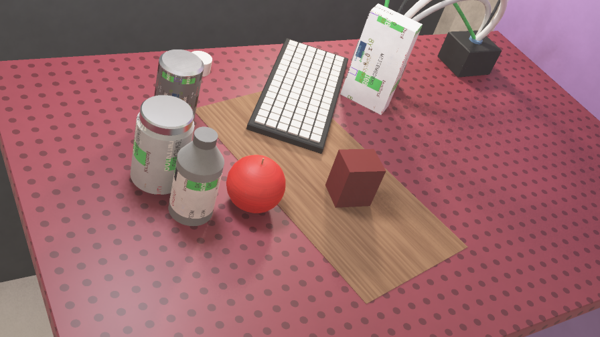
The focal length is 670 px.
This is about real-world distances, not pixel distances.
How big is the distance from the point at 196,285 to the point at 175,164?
16.8 cm

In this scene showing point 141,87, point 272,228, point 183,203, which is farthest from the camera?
point 141,87

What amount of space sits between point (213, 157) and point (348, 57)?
57.5cm

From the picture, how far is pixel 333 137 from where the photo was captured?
113.3 centimetres

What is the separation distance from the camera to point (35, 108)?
1.00m

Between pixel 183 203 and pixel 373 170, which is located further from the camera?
pixel 373 170

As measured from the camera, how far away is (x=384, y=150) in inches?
45.00

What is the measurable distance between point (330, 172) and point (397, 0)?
0.81 metres

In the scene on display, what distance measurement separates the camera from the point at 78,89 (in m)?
1.06

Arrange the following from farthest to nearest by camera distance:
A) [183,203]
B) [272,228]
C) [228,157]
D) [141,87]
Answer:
1. [141,87]
2. [228,157]
3. [272,228]
4. [183,203]

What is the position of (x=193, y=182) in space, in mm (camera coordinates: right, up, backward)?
(-136, -18, -855)

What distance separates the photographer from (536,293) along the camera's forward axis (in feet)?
3.21

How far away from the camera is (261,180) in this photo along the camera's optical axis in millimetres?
905

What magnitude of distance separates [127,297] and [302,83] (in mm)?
546

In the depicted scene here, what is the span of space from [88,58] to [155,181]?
13.27 inches

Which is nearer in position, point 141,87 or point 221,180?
point 221,180

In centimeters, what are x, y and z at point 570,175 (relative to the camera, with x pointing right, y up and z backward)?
(50.0, -1.3, -122.9)

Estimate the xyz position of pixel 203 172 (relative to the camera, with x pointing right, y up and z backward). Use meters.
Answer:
(-0.122, -0.006, -0.846)

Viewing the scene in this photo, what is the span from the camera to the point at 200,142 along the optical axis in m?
0.83

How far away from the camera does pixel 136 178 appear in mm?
922

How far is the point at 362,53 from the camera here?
1.17 metres

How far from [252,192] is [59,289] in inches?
10.70

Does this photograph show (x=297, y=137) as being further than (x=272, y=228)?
Yes
